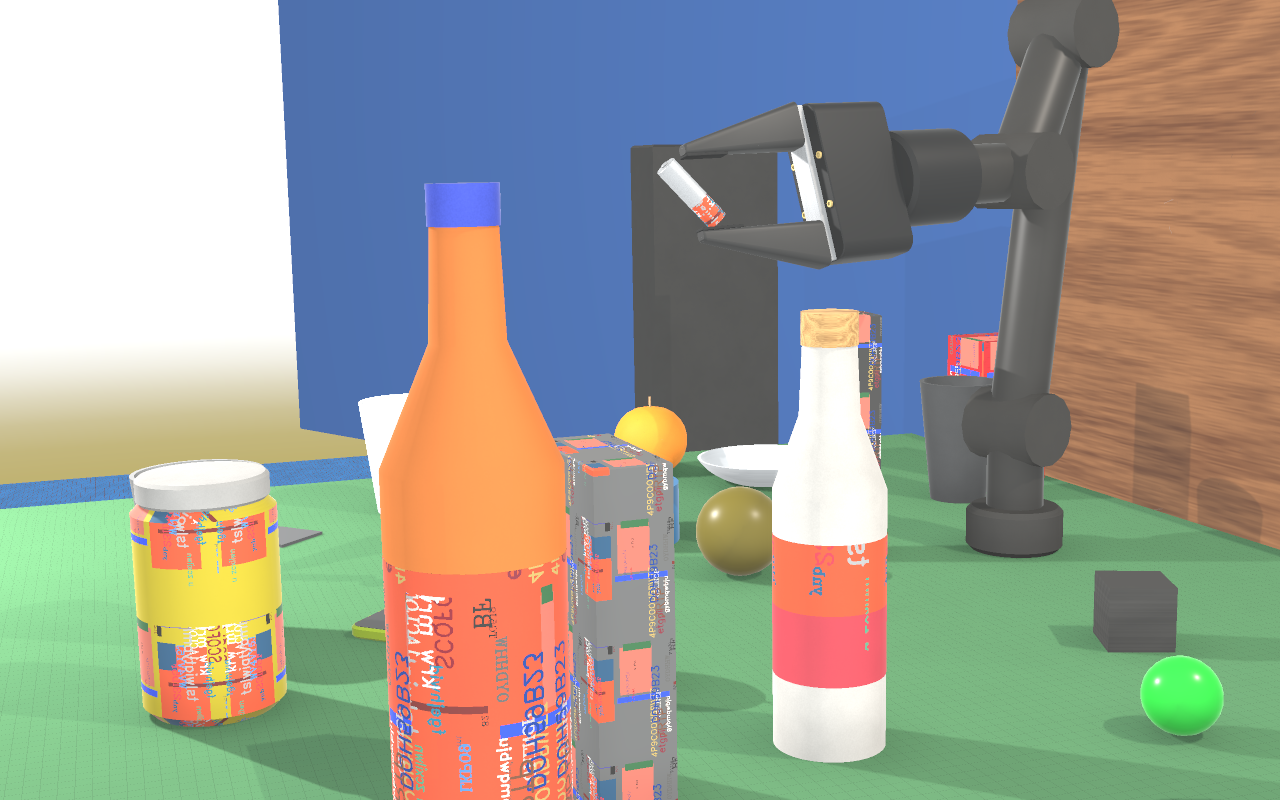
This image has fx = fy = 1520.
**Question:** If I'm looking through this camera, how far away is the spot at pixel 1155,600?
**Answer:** 94.7 cm.

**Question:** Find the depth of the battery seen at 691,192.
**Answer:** 96.9 cm.

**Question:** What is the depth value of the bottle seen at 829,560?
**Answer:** 77.0 cm.

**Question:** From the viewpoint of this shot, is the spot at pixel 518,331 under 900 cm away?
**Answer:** Yes.

